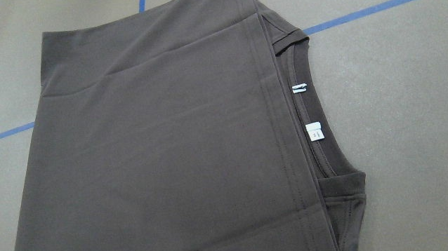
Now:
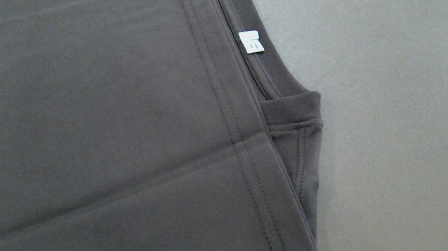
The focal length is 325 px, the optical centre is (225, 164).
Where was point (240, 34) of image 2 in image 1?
[307, 125]
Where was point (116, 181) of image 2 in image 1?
[222, 234]
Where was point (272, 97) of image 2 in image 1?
[328, 175]
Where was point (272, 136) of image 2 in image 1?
[326, 205]
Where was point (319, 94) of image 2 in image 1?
[364, 173]
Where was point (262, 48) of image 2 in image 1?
[322, 136]
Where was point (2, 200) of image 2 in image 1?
[159, 242]
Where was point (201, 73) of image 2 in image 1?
[277, 157]
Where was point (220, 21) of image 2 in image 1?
[292, 116]
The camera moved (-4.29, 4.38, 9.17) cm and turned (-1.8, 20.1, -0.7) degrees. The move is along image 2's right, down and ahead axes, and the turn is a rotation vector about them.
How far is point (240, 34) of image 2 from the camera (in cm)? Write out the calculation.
Match in image 1: (307, 125)
Lens distortion: small
With the camera's turn undone = (307, 125) rotated by (1.8, -20.1, 0.7) degrees = (192, 116)
Disparity in y = 116 − 34 = 82 px
Pixels from centre = 116 − 164 = -48 px
Depth = (focal length × move down − pixels from centre × move ahead) ÷ disparity = (325 × 4.38 − (-48) × 9.17) ÷ 82 = (1423.5 − (-440.16)) ÷ 82 = 1863.66 ÷ 82 = 22.7 cm
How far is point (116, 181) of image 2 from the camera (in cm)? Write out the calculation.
Match in image 1: (222, 234)
Lens distortion: small
With the camera's turn undone = (222, 234) rotated by (1.8, -20.1, 0.7) degrees = (102, 227)
Disparity in y = 227 − 181 = 46 px
Pixels from centre = 227 − 164 = 63 px
Depth = (focal length × move down − pixels from centre × move ahead) ÷ disparity = (325 × 4.38 − 63 × 9.17) ÷ 46 = (1423.5 − 577.71) ÷ 46 = 845.79 ÷ 46 = 18.4 cm
